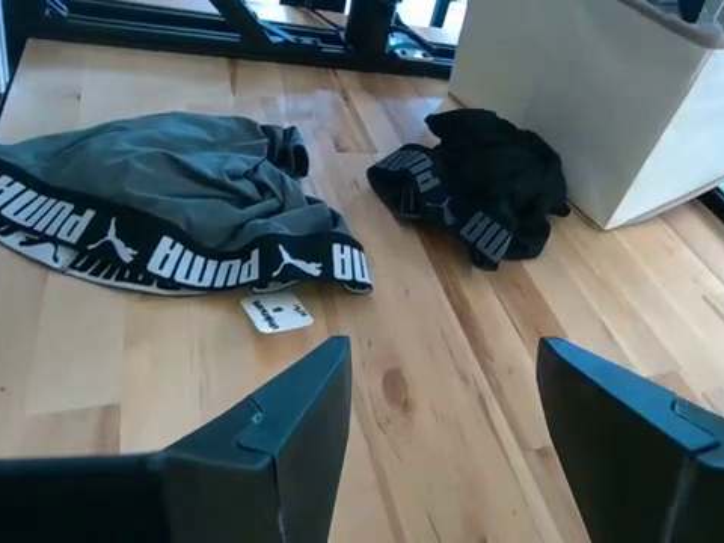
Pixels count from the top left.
Depth-wise, how much farther is pixel (x=418, y=308) than pixel (x=412, y=504)?
Answer:
10.2 cm
From where the camera is, is pixel (x=522, y=334) the more distant one compared to pixel (x=41, y=483)? (Y/N)
Answer:
Y
Estimate depth: pixel (x=694, y=147).
Answer:
45.0 cm
If I'm looking through this camera, how far away is pixel (x=68, y=294)?
Answer:
31.9 cm
In this picture, how far from the camera is pixel (x=674, y=38)?
Answer:
36.7 cm
What distance is there between pixel (x=694, y=147) and pixel (x=68, y=294)?
Answer:
54.3 cm
What's the length of the vector from pixel (x=412, y=504) to pixel (x=674, y=38)?
Answer:
39.9 cm
